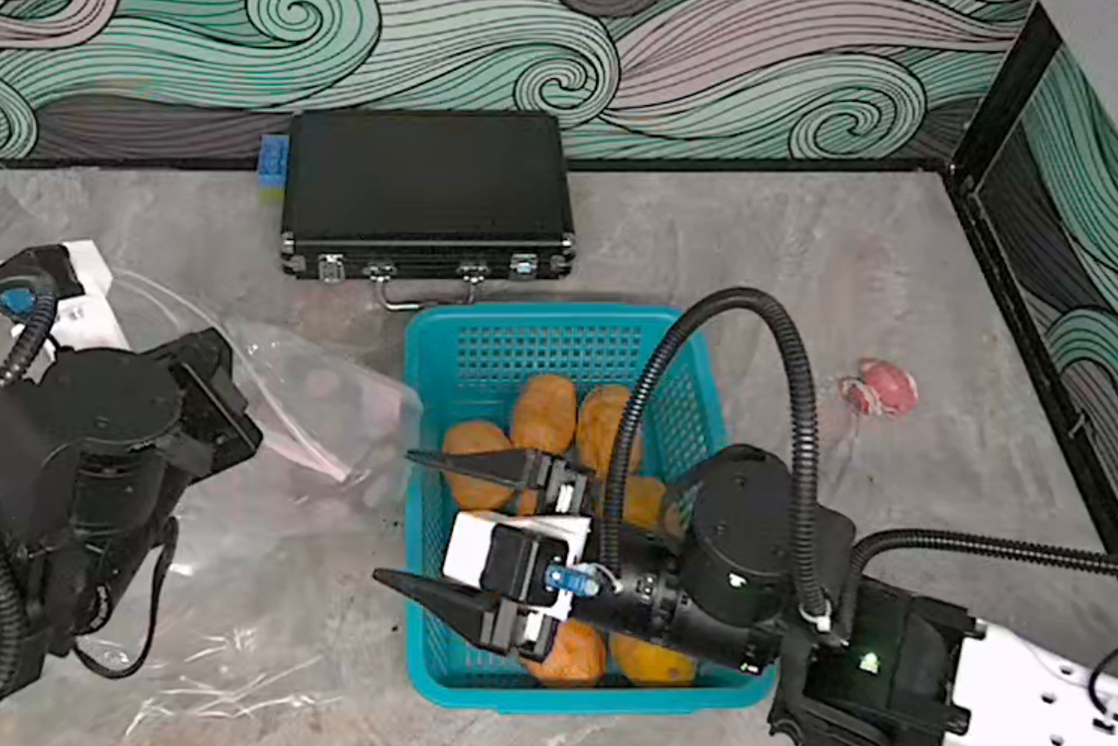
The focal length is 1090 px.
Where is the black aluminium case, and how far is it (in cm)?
(348, 174), 116.6 cm
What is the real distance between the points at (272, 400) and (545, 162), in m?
0.633
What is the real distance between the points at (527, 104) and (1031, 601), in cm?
67.7
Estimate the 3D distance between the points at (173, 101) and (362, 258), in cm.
30.4
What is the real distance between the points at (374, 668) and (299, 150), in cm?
54.6
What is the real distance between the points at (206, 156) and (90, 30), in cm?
19.1
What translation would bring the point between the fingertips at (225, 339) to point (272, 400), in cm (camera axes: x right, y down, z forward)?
3.1, 3.2, -2.8
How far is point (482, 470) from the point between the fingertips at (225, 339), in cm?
17.3
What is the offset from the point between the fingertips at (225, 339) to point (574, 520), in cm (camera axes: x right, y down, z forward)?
19.2, 8.6, -8.5
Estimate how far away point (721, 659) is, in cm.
54.1
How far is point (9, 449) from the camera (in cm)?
41.6
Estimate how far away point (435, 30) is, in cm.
114.8
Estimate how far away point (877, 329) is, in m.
1.096
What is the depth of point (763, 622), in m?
0.507
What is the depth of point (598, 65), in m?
1.188
